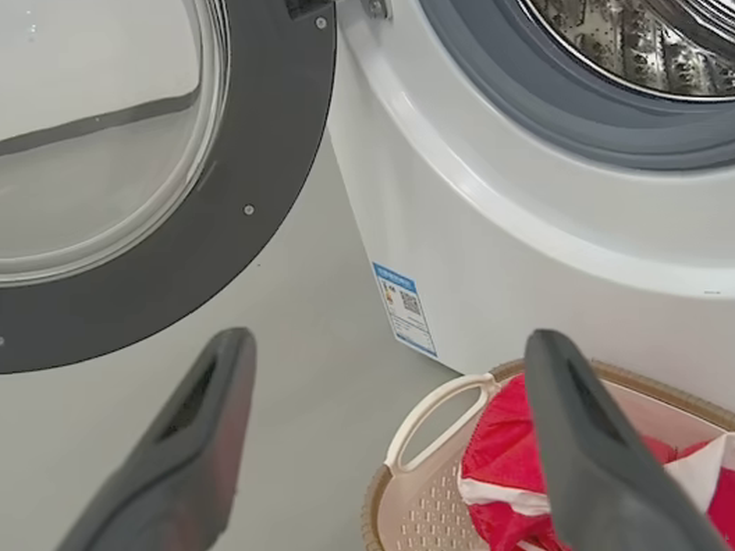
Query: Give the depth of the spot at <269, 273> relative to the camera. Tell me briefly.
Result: Maybe 103.2 cm.
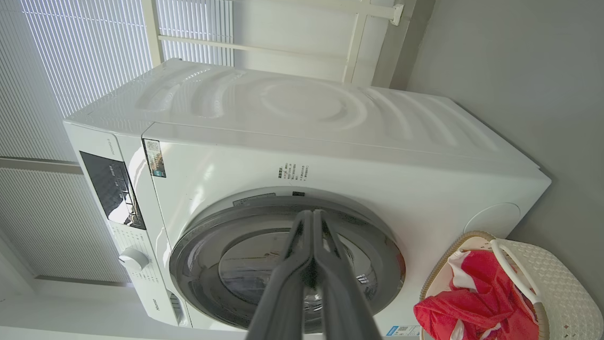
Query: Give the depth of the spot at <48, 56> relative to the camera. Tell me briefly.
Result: Maybe 116.8 cm.
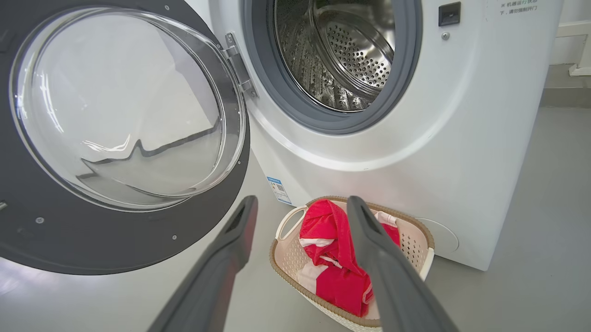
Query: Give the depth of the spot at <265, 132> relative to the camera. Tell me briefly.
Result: Maybe 59.3 cm.
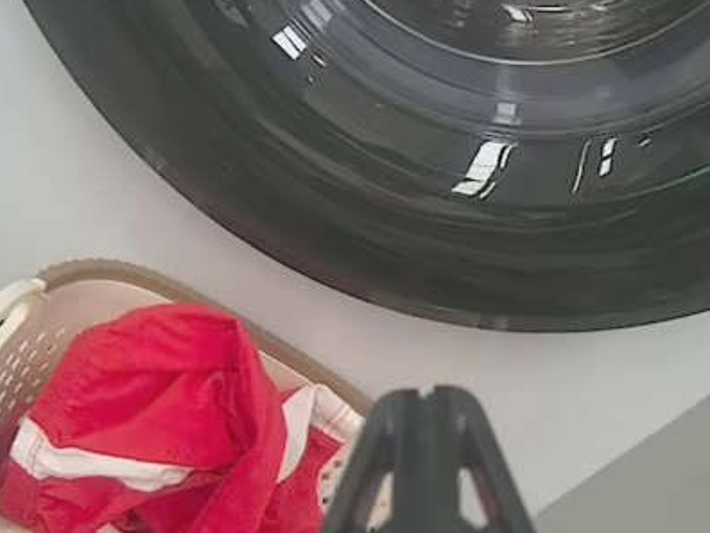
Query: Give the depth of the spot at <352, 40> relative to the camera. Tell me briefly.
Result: Maybe 44.0 cm.
